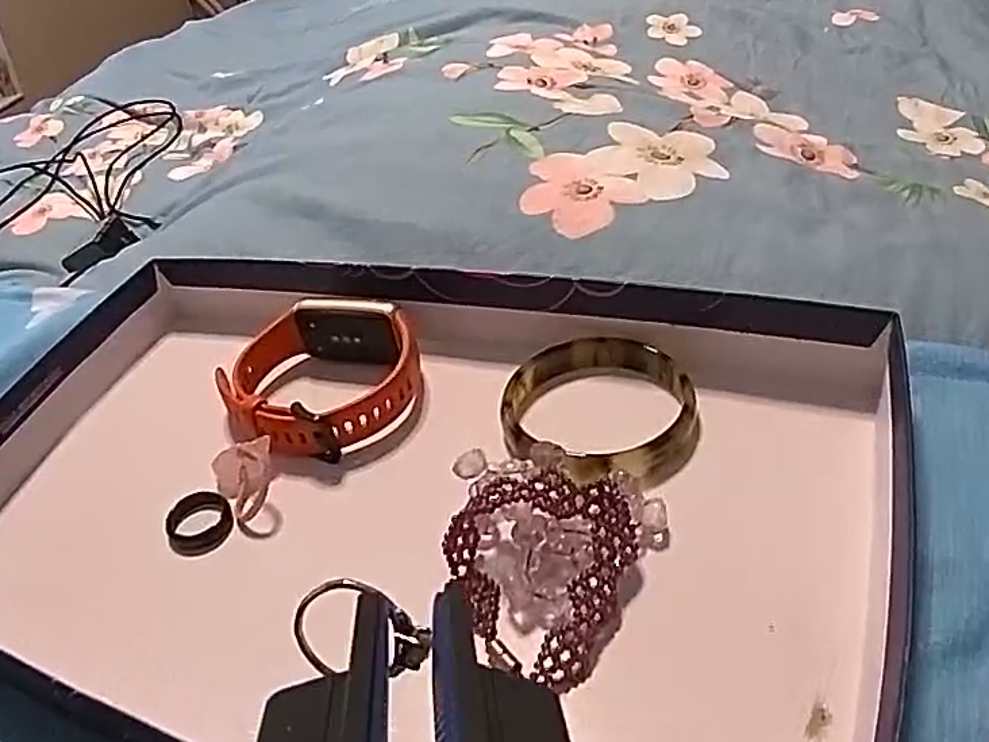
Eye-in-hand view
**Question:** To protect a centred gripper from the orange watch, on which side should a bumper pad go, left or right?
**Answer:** left

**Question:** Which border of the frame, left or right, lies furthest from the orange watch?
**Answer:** right

